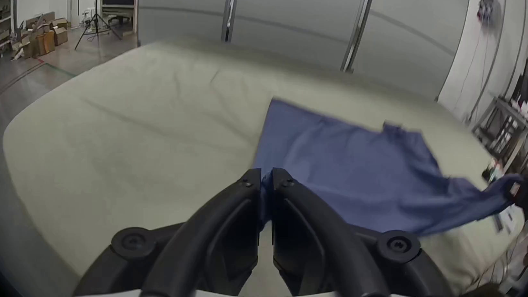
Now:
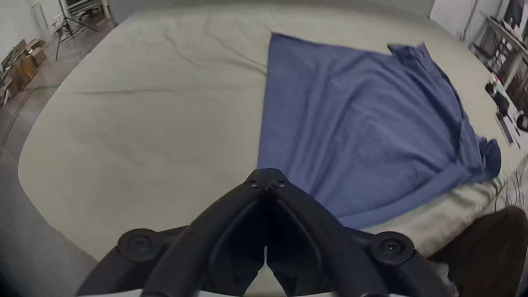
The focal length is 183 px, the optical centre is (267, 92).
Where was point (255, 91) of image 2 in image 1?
[237, 157]
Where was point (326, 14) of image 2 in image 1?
[331, 90]
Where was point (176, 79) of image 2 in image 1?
[169, 123]
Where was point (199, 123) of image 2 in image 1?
[176, 172]
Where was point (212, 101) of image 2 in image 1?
[194, 155]
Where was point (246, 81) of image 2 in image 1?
[233, 145]
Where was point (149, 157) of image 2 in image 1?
[122, 185]
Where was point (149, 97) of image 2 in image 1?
[140, 131]
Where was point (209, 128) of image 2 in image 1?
[183, 179]
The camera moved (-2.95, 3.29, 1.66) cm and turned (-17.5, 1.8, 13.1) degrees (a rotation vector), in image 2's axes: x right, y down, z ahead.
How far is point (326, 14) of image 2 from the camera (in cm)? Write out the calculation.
Match in image 1: (331, 90)
Lens distortion: too large to triangulate
Depth by eye ≈ 67.0 cm
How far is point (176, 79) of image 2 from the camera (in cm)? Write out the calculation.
Match in image 1: (169, 123)
Lens distortion: too large to triangulate
Depth by eye ≈ 36.8 cm
